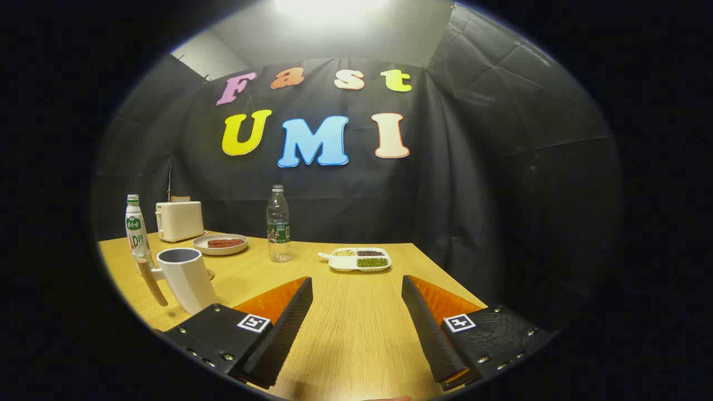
> which is nearer, the surface at (275, 242) or the wooden table located at (356, 335)
Answer in a sentence.
The nearer one is the wooden table located at (356, 335).
> What distance separates the surface at (397, 285) from the camera? Tell me briefly.
Around 32.2 centimetres.
> farther from camera: the surface at (343, 196) than the surface at (280, 247)? Answer yes or no.
yes
> Estimate depth: the surface at (400, 320). Answer in a sentence.
The surface at (400, 320) sits about 20.6 centimetres away.
